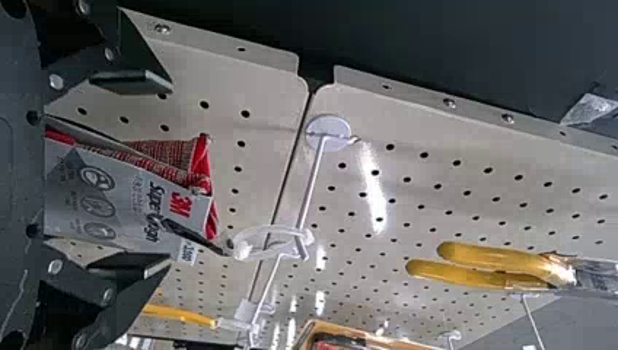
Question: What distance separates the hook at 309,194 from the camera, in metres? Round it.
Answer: Roughly 0.20 metres from the viewpoint.

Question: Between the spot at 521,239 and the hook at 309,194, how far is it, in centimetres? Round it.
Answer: Roughly 26 centimetres.

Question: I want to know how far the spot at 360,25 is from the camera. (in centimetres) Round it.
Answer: 21 centimetres.

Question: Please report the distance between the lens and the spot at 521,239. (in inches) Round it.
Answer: It's 13 inches away.

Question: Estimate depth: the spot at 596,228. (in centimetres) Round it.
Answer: Looks like 31 centimetres.

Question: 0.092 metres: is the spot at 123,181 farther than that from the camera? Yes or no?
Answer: Yes.

